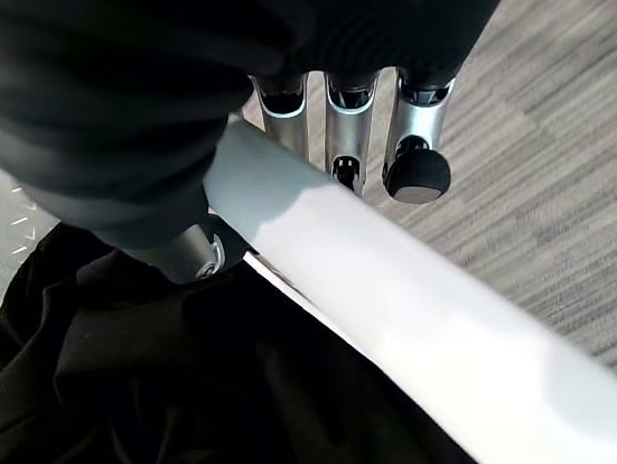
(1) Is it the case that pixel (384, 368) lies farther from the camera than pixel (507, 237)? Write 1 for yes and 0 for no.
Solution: 0
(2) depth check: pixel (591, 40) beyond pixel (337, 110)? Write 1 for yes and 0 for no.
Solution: 1
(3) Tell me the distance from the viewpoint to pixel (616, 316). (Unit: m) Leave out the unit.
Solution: 0.518
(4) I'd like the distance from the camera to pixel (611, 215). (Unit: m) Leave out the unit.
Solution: 0.547
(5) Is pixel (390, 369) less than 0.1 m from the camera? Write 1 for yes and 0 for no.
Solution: 1
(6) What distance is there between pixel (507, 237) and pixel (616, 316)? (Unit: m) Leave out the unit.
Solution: 0.193
